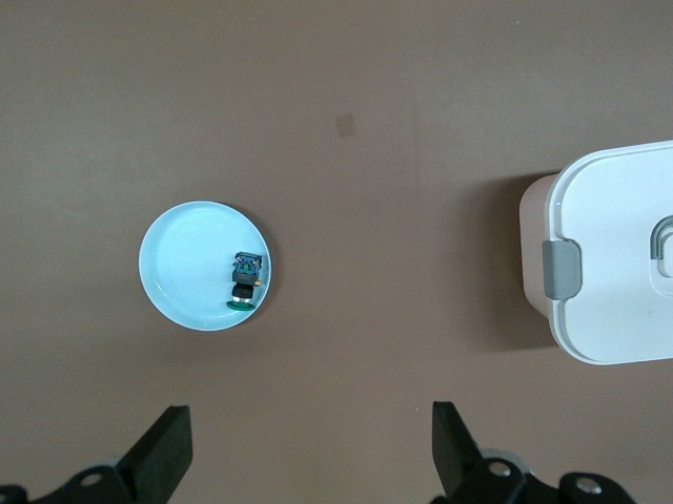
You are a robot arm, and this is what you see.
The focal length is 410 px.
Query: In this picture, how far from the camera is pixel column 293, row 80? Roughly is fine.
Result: 54 cm
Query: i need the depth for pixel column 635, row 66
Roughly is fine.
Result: 54 cm
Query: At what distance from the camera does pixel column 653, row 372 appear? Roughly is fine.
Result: 61 cm
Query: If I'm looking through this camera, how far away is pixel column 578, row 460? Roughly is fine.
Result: 63 cm
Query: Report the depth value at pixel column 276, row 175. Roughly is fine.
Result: 56 cm
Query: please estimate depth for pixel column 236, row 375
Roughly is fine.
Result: 61 cm
